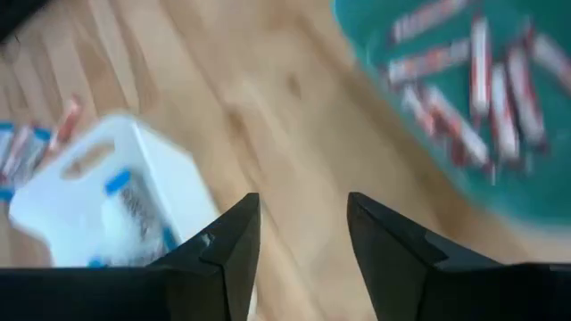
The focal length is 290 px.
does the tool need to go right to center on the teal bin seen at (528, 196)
yep
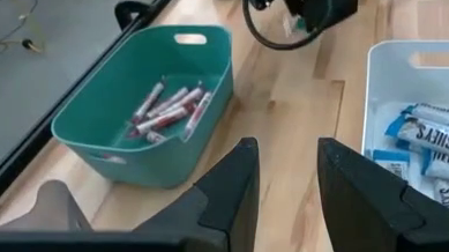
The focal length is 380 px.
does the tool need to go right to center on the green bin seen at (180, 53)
nope
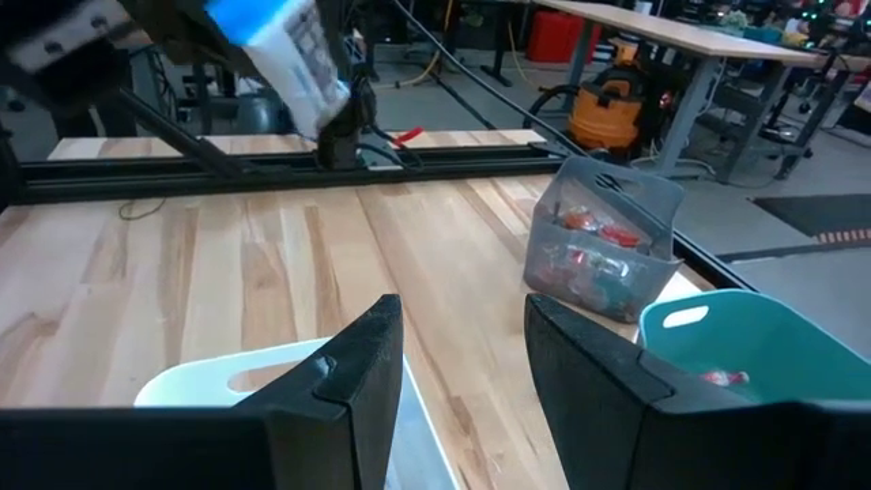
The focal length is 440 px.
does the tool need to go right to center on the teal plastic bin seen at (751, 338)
yep
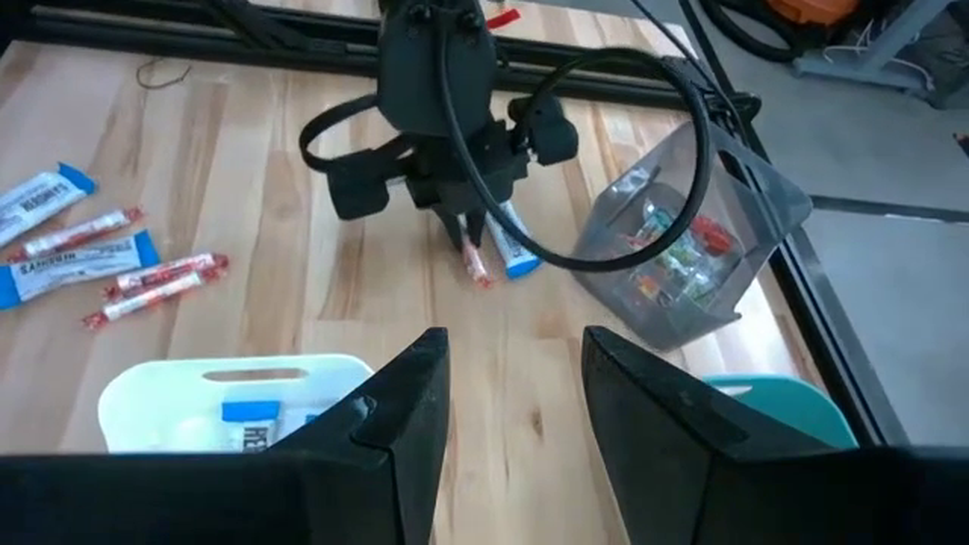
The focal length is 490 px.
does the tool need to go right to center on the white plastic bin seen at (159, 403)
nope
